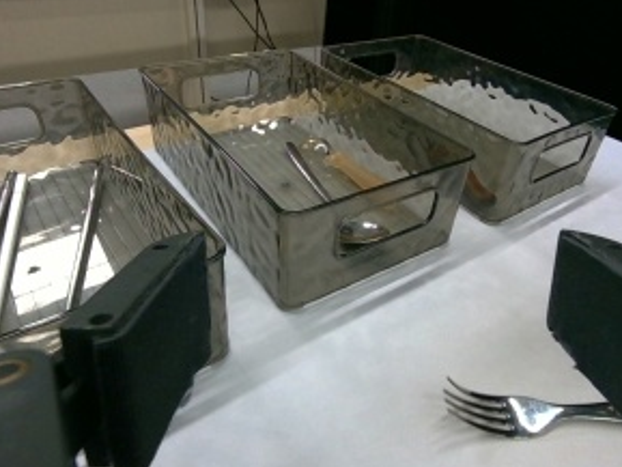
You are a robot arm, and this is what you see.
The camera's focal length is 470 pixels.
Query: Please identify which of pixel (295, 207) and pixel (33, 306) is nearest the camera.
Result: Pixel (33, 306)
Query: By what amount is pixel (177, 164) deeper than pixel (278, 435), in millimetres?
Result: 168 millimeters
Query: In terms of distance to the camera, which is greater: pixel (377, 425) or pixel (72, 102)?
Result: Pixel (72, 102)
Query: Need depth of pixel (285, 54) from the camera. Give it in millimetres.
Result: 481 millimeters
